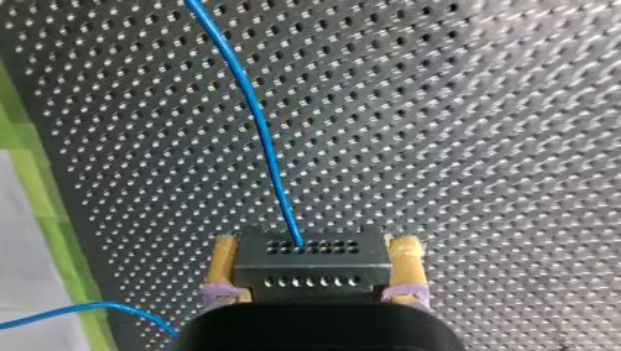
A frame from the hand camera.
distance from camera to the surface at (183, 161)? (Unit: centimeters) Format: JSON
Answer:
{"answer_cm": 43.6}
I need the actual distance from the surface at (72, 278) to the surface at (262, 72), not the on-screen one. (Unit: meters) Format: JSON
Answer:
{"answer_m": 0.360}
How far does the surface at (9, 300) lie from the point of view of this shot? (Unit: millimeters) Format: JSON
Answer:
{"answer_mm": 585}
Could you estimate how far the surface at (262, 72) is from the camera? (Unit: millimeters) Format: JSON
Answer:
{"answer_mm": 378}
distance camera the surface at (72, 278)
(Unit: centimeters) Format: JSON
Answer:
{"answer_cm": 53.5}
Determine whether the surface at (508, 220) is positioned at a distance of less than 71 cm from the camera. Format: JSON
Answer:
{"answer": true}
